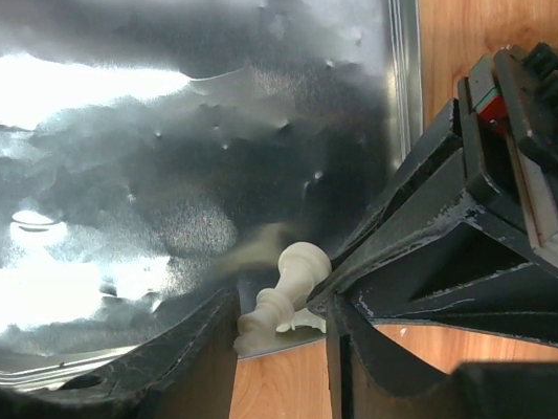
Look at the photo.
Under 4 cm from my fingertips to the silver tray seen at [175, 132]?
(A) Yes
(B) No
(B) No
